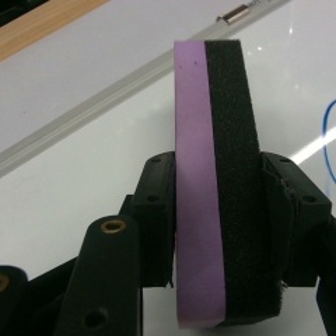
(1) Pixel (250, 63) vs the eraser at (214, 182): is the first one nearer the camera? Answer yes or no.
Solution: no
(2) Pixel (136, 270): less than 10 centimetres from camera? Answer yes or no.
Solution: yes
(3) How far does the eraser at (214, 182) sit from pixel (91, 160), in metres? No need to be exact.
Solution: It comes to 0.10 metres.
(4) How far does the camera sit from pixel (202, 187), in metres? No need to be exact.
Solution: Close to 0.09 metres.
